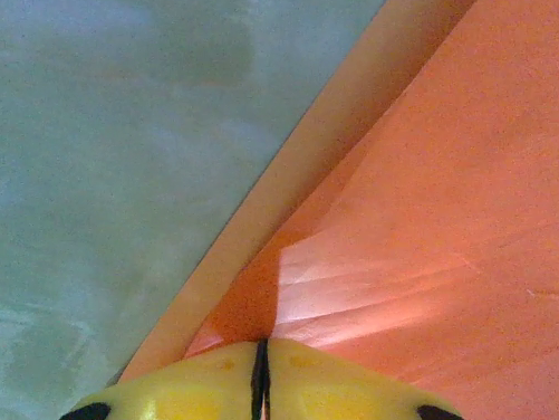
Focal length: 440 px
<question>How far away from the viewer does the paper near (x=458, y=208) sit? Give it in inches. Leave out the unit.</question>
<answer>3.3</answer>
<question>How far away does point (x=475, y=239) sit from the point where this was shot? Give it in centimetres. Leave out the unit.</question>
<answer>9.1</answer>
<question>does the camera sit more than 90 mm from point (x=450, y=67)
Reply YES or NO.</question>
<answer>NO.</answer>
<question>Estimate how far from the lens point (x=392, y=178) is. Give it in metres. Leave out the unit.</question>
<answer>0.075</answer>
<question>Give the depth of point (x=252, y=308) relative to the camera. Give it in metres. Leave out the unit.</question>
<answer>0.082</answer>
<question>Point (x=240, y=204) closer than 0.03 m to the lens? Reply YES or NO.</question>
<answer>NO.</answer>
